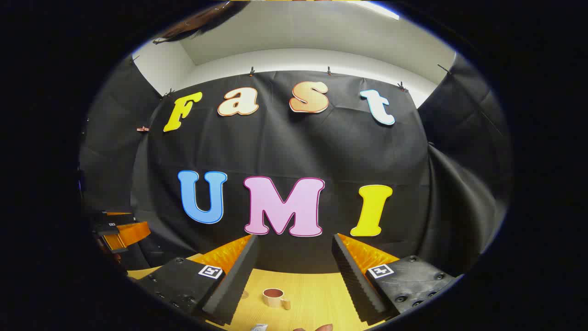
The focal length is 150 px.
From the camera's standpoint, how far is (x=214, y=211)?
613mm

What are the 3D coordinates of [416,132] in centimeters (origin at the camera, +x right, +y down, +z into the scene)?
(71.9, -24.6, 61.9)

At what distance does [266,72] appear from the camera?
73.2 cm

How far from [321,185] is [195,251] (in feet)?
2.965

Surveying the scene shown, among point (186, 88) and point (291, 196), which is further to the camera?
point (186, 88)

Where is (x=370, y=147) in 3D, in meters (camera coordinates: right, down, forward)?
(0.355, -0.119, 0.624)

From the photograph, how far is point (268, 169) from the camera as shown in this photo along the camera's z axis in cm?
63.8

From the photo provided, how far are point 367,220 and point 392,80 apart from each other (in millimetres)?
1117

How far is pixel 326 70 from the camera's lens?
2.578 ft

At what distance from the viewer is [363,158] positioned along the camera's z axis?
0.620m

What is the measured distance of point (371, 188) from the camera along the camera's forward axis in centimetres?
60.3

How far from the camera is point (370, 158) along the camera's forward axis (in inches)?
24.37

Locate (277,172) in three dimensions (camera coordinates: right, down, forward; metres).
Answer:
(-0.075, 0.013, 0.636)

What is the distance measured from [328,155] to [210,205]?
0.623m

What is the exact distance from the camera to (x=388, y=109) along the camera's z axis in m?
0.648

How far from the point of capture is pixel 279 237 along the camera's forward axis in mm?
602

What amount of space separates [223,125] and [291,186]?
0.495 metres

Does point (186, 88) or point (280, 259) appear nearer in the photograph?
point (280, 259)

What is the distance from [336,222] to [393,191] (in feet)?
1.090

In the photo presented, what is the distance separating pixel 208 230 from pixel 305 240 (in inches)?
19.78

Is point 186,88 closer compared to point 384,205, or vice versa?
point 384,205
